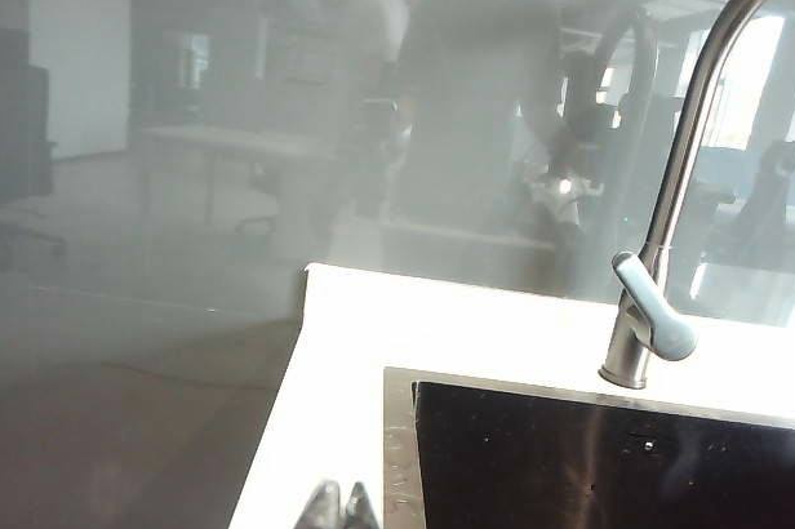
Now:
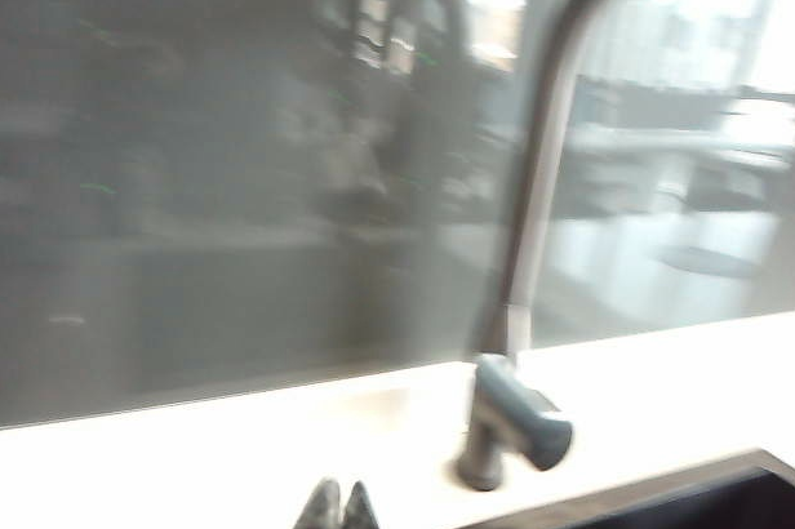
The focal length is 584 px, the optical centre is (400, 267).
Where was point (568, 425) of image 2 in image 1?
[691, 330]
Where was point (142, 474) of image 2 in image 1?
[391, 320]
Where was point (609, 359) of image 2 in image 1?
[761, 337]
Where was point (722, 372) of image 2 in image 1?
out of view
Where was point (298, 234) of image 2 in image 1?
[514, 184]
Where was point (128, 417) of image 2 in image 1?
[390, 283]
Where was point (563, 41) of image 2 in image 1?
[719, 57]
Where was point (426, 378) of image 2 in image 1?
[591, 310]
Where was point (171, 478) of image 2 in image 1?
[407, 328]
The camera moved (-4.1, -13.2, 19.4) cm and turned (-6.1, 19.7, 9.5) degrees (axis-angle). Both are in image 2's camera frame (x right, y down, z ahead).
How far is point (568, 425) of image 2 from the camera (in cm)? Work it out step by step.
Same point in image 1: (691, 330)
Lens distortion: small
Corrected for the turn = (691, 330) rotated by (6.1, -19.7, -9.5) degrees = (470, 236)
Parallax in y = 236 − 425 = -189 px
Pixels from centre = 236 − 267 = -31 px
Depth = (focal length × move down − pixels from centre × move ahead) ÷ parallax = (584 × (-13.2) − (-31) × 19.4) ÷ (-189) = (-7708.8 − (-601.4)) ÷ (-189) = -7107.4 ÷ (-189) = 37.6 cm
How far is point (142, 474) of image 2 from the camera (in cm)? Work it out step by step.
Same point in image 1: (391, 320)
Lens distortion: small
Corrected for the turn = (391, 320) rotated by (6.1, -19.7, -9.5) degrees = (186, 277)
Parallax in y = 277 − 474 = -197 px
Pixels from centre = 277 − 267 = 10 px
Depth = (focal length × move down − pixels from centre × move ahead) ÷ parallax = (584 × (-13.2) − 10 × 19.4) ÷ (-197) = (-7708.8 − 194) ÷ (-197) = -7902.8 ÷ (-197) = 40.1 cm
